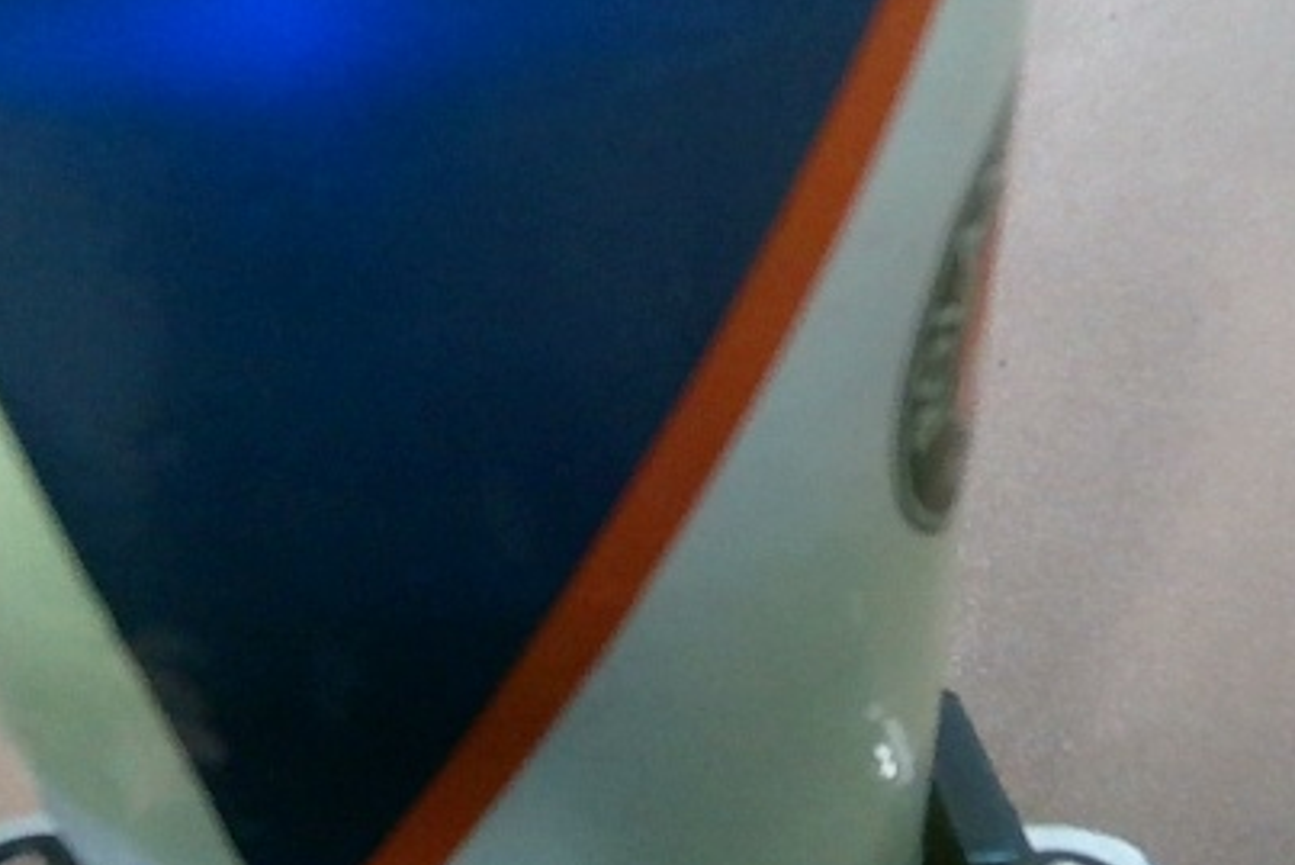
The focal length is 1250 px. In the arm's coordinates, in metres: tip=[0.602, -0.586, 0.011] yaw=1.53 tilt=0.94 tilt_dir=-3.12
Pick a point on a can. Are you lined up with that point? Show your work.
Can: pixel (319, 78)
Where the gripper would land if it went straight down: (596, 824)
Offset right in the picture ≈ 0.007 m (measured in the arm's xy plane; from this camera angle, the point appears left of the landing spot)
Offset up in the picture ≈ -0.035 m (measured in the arm's xy plane; from this camera angle, the point appears above the landing spot)
Picture right, in the arm's axes = (cos(yaw), sin(yaw)) = (cos(1.53), sin(1.53)) = (0.041, 0.999)
Picture up, in the arm's axes = (-sin(yaw), cos(yaw)) = (-0.999, 0.041)
Move = offset right × picture right + offset up × picture up = 0.007 × (0.041, 0.999) + (-0.035) × (-0.999, 0.041) = (0.035, 0.006) m
Target = tip + move = (0.602, -0.586) + (0.035, 0.006) = (0.637, -0.580) m
Length of the move = √(0.035² + 0.006²) = 0.036 m
Lined up (within 0.02 m)? 0.036 ≥ 0.02, so no
